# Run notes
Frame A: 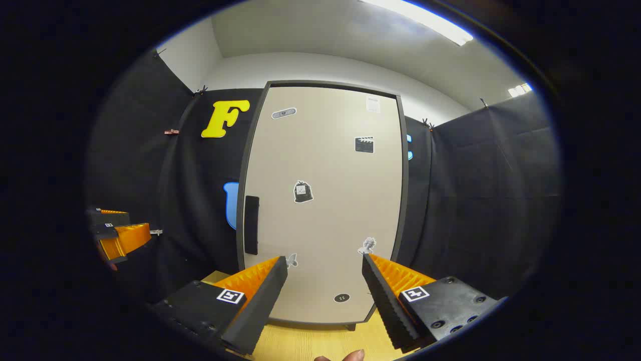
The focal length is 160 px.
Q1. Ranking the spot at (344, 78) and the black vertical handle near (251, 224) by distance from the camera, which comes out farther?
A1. The spot at (344, 78).

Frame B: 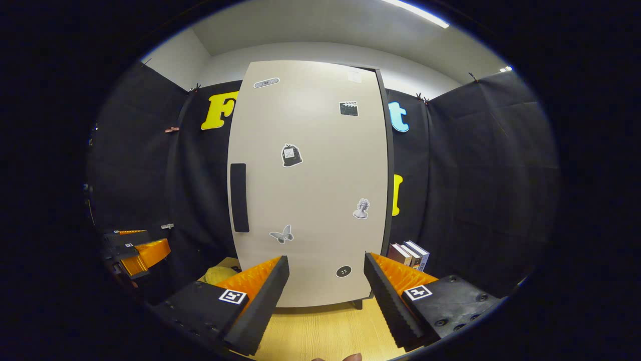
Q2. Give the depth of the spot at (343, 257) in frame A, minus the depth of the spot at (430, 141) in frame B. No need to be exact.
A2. -67 cm.

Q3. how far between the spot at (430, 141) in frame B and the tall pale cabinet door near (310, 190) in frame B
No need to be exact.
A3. Approx. 119 cm.

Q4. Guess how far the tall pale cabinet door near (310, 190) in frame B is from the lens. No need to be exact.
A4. Approx. 32 cm.

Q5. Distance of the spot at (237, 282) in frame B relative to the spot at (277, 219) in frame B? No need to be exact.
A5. Approx. 23 cm.

